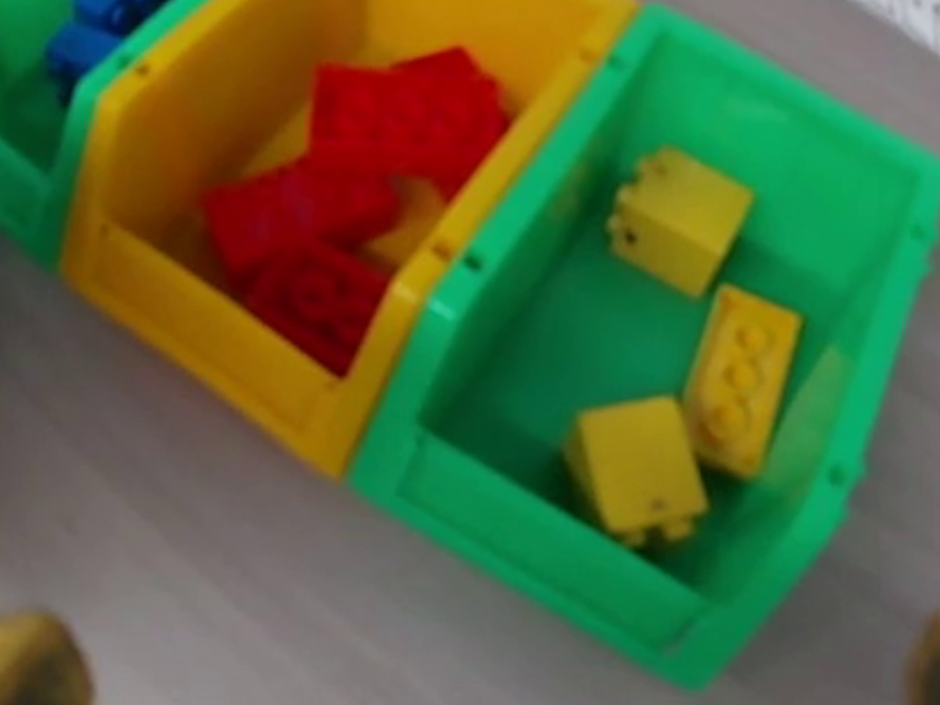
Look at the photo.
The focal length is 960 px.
[request] Suppose the yellow brick at <731, 398> is rotated so it points at the red lego at <318, 293>. Does it then point right or left in the camera's view?
(a) right (b) left
[reply] b
[request] If this photo were flipped top-to-bottom, would the yellow brick at <731, 398> appear to the right or left of the red lego at <318, 293>?
(a) right (b) left
[reply] a
[request] With 12 o'clock as straight ahead, which is closer to the direction of the yellow lego at <678, 215> for a viewer at the camera looking where it looks: 9 o'clock or 3 o'clock?
(a) 3 o'clock (b) 9 o'clock
[reply] a
